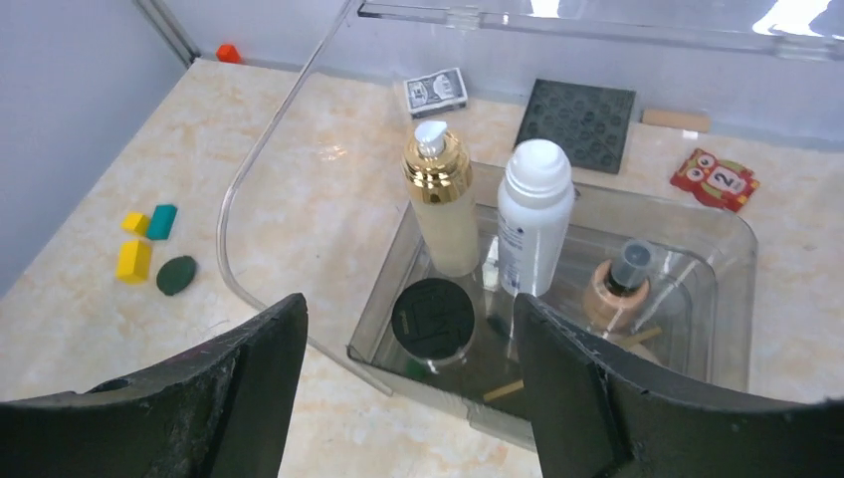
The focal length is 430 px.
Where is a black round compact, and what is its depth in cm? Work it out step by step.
Position in the image: (432, 316)
Endpoints: (414, 283), (454, 362)
Span in pixels = √((454 − 414)² + (362 − 283)²) = 89 px
Physical span ≈ 6.6 cm
Depth = focal length × physical span ÷ span in pixels = 430 × 6.6 ÷ 89 = 31.9 cm
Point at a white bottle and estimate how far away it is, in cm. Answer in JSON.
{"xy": [534, 230], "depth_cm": 24.8}
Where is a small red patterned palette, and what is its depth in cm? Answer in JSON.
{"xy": [715, 179], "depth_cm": 46.9}
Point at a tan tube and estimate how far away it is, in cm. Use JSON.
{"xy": [616, 289], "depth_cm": 27.8}
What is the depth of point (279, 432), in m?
0.116
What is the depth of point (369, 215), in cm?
54.3
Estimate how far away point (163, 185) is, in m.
0.628
